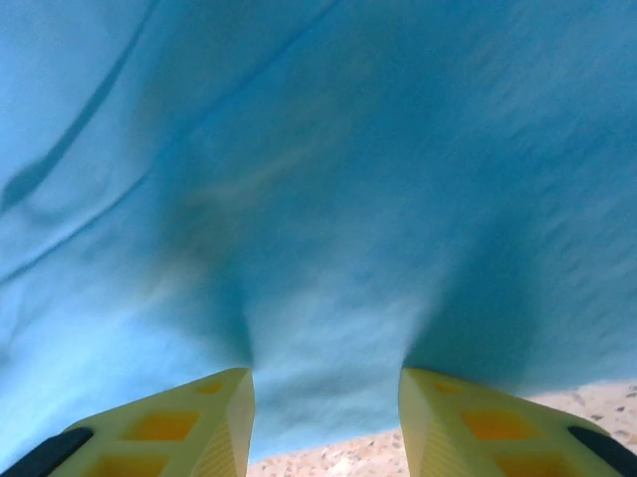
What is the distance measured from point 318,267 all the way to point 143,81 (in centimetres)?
5.3

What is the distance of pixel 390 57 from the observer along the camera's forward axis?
0.209ft

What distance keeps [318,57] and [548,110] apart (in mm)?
41

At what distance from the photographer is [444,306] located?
90 mm

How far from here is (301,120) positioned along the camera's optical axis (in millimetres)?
74

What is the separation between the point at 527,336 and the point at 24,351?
15.2 cm

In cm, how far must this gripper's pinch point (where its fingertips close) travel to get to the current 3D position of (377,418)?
3.2

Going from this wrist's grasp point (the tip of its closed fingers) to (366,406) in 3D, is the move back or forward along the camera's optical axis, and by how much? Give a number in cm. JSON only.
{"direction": "forward", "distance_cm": 2.0}

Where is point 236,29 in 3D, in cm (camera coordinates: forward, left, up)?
(6.5, 1.4, 3.6)

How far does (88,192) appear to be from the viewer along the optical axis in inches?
3.58

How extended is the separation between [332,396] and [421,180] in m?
0.070

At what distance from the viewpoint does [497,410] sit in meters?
0.070

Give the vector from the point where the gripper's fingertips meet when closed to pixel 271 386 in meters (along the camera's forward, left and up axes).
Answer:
(0.023, 0.016, -0.008)

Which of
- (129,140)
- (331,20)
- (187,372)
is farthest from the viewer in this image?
(187,372)

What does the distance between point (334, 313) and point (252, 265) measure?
0.024m

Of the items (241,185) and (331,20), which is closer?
(331,20)

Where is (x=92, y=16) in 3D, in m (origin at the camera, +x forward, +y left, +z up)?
(0.068, 0.040, 0.040)

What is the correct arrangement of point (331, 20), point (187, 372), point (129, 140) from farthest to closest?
point (187, 372)
point (129, 140)
point (331, 20)

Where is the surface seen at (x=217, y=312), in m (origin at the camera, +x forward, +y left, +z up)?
(0.104, 0.027, -0.019)

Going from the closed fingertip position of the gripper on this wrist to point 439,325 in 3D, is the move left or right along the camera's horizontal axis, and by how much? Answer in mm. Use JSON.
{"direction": "right", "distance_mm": 27}

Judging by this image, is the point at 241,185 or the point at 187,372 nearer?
the point at 241,185

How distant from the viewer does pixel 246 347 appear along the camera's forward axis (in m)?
0.109

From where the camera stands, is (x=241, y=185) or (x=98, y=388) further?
(x=98, y=388)

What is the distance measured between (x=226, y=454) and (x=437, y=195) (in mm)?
63

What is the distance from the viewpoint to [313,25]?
0.062m

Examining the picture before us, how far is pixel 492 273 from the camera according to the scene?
3.15 inches

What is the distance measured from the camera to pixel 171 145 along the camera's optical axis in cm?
8.1
